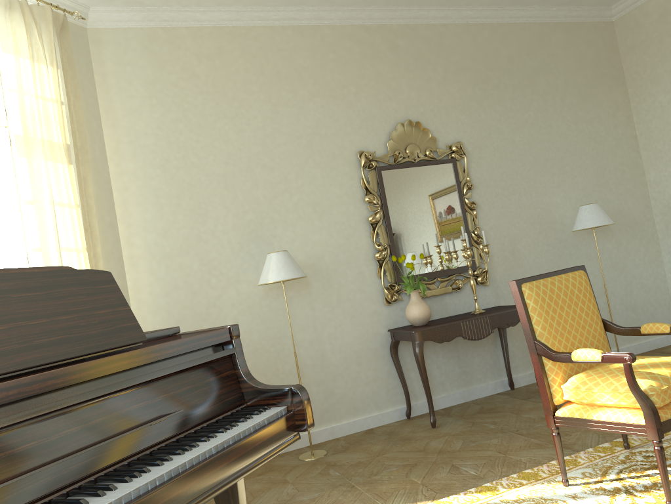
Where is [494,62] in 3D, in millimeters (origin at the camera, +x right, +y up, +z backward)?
(1558, 1859, -5696)

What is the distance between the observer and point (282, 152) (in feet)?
16.0

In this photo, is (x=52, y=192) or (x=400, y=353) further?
(x=400, y=353)

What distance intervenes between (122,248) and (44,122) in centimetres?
105

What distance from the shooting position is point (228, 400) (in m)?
2.04

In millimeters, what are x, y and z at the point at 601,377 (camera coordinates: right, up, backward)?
(1305, -612, -2847)

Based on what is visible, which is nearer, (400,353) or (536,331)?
(536,331)

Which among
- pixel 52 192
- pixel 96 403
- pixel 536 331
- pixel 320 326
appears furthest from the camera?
pixel 320 326

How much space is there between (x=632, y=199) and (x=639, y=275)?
806 mm

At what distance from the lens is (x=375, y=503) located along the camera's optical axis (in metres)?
3.24

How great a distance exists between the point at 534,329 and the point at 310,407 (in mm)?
1515

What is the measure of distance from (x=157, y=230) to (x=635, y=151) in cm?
496

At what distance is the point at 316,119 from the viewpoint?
5.00 m

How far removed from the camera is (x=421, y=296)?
5.14 metres

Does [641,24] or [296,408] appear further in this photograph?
[641,24]

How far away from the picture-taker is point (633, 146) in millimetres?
6185

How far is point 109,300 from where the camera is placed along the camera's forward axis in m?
1.81

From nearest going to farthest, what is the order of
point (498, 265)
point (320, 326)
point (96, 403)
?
point (96, 403), point (320, 326), point (498, 265)

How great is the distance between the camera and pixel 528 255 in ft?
18.3

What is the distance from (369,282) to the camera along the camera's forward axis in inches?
197

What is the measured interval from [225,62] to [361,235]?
1834 mm

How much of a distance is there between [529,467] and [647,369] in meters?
0.97

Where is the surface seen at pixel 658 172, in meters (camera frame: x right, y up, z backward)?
(3.36, 0.83, -6.05)
